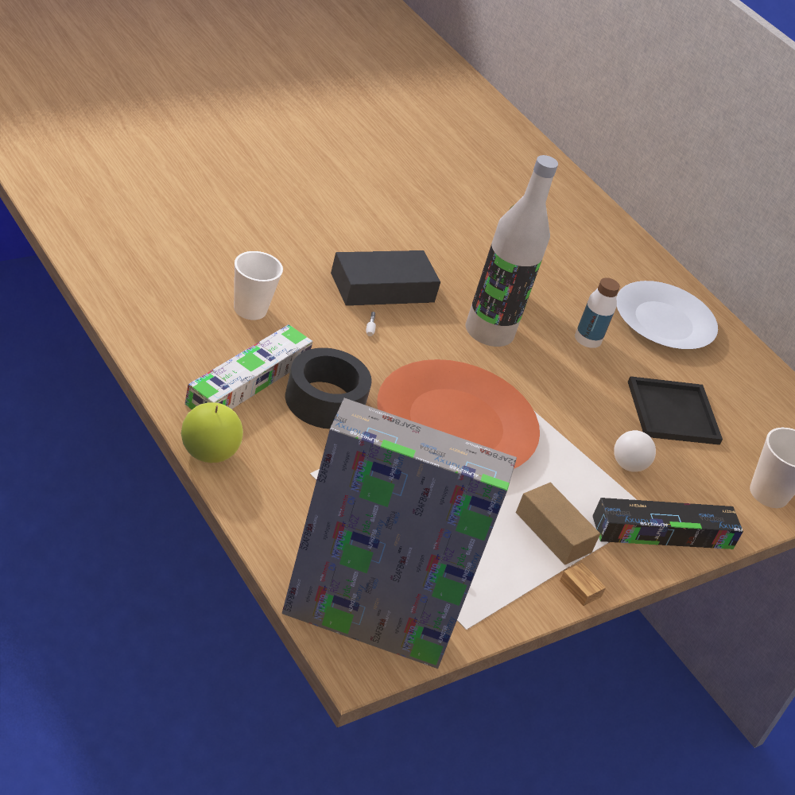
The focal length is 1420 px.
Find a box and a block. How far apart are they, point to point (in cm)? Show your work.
Box: pixel (667, 523), depth ~ 183.8 cm
Block: pixel (583, 583), depth ~ 175.3 cm
Offset across the image ~ 13.8 cm
Depth offset = 183.8 - 175.3 = 8.5 cm
Straight-line distance = sqrt(offset across the image**2 + depth offset**2) = sqrt(13.8**2 + 8.5**2) = 16.2 cm
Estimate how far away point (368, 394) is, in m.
1.902
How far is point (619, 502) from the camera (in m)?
1.848
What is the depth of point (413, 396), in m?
1.962
